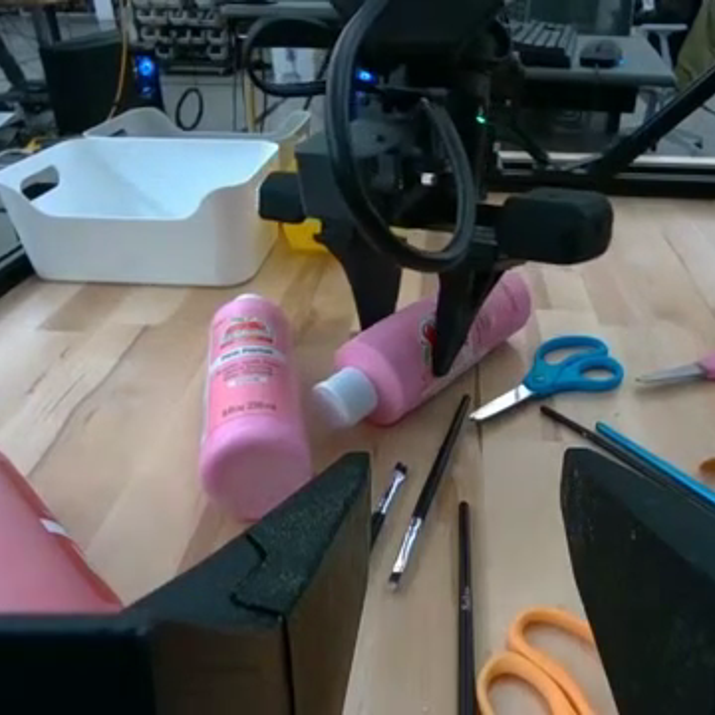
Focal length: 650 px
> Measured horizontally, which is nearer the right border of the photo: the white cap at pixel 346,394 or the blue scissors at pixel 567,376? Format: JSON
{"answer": "the blue scissors"}
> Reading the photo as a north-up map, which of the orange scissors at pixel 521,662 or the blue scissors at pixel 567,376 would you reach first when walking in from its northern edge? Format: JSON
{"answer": "the blue scissors"}
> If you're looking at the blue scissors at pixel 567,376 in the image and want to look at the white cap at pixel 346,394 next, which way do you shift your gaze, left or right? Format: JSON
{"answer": "left"}
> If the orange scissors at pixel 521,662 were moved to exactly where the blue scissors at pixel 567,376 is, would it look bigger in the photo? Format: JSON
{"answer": "no"}
